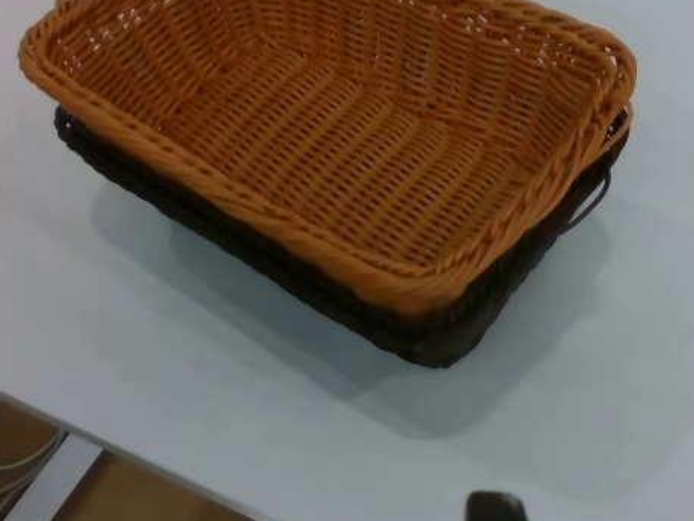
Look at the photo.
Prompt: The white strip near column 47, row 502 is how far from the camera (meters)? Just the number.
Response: 1.42

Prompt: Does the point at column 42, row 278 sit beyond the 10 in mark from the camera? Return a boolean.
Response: True

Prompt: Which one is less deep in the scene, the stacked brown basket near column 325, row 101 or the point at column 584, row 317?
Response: point at column 584, row 317

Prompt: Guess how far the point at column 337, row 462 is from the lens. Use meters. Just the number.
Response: 0.50

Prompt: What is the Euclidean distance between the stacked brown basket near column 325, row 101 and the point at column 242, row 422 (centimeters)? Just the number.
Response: 22

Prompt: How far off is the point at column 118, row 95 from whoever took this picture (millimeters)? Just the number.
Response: 582

